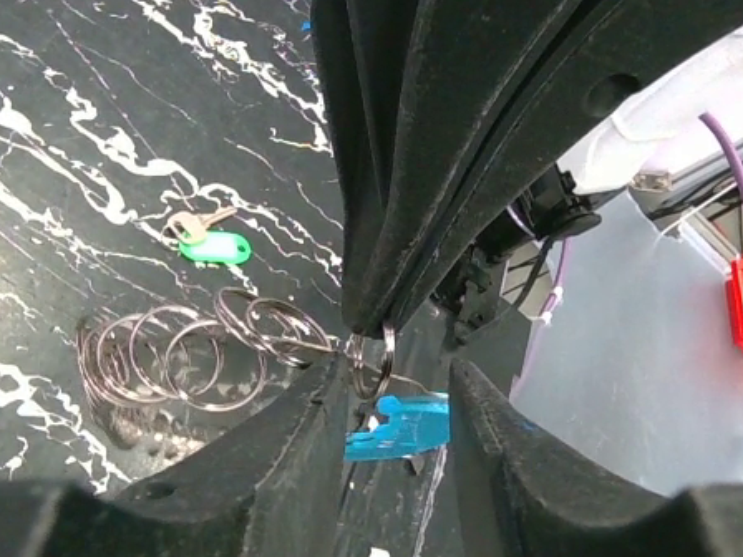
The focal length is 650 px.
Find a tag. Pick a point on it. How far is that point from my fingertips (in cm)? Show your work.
Where the fingertips would meet: pixel (395, 371), depth ≈ 14.9 cm
Tag: pixel (223, 246), depth ≈ 43.5 cm
Ahead = object depth − fingertip depth = 43.5 − 14.9 = 28.6 cm
Right of the fingertips ≈ -11.9 cm
Down from the fingertips ≈ -4.9 cm
Straight-line distance = √(ahead² + right² + down²) = √(28.6² + (-11.9)² + (-4.9)²) = 31.4 cm
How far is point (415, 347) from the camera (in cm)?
51.4
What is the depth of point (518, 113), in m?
0.108
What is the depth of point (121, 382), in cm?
36.7
